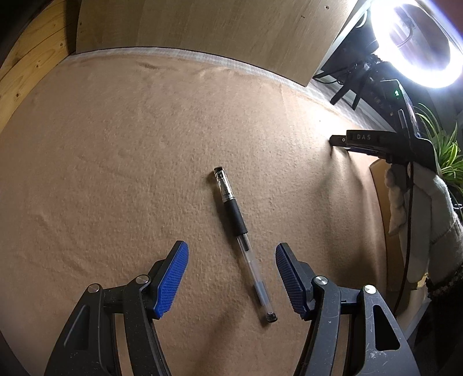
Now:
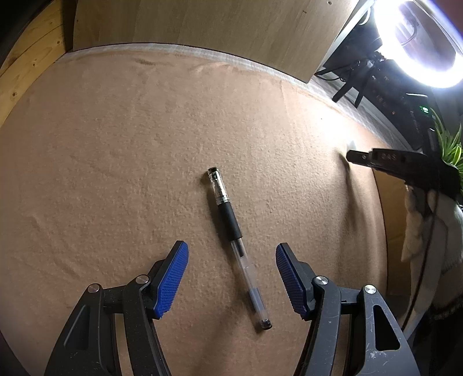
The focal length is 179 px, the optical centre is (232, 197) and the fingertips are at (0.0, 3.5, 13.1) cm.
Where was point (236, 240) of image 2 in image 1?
[241, 235]
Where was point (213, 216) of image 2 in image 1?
[219, 212]
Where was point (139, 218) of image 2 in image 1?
[148, 215]
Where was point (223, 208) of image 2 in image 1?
[229, 205]
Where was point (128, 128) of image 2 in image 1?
[135, 130]
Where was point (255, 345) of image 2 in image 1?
[261, 338]
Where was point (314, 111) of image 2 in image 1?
[313, 113]
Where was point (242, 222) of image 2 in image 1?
[247, 218]
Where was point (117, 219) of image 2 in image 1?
[126, 216]
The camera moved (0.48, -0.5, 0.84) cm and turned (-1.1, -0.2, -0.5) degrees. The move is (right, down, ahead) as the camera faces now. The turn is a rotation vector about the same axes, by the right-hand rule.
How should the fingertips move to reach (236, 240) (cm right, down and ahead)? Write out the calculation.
Same point in image 1: (241, 235)
Lens distortion: small
Corrected for the turn = (241, 235) rotated by (1.1, 0.2, 0.5) degrees = (241, 232)
Shift in y = 232 - 240 = -8 px, too small to triangulate
Depth ≈ 13.9 cm
Right of the camera = (x - centre x) × depth / focal length = (236 - 232) × 13.9 / 179 = 0.3 cm
Down from the camera = (y - centre y) × depth / focal length = (240 - 197) × 13.9 / 179 = 3.3 cm
Offset = (right, down, depth) - fingertips = (0.3, 3.3, 13.9) - (0.0, 3.5, 13.1) = (0.3, -0.2, 0.8) cm
If I closed now, would that point be between the fingertips? maybe
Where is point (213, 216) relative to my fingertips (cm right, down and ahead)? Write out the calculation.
Same point in image 1: (219, 212)
Lens distortion: small
Corrected for the turn = (219, 212) rotated by (1.1, 0.2, 0.5) degrees = (220, 208)
Shift in y = 208 - 216 = -8 px, too small to triangulate
Depth ≈ 14.5 cm
Right of the camera = (x - centre x) × depth / focal length = (213 - 232) × 14.5 / 179 = -1.5 cm
Down from the camera = (y - centre y) × depth / focal length = (216 - 197) × 14.5 / 179 = 1.5 cm
Offset = (right, down, depth) - fingertips = (-1.5, 1.5, 14.5) - (0.0, 3.5, 13.1) = (-1.5, -2.0, 1.4) cm
If I closed now, would that point be between the fingertips? no
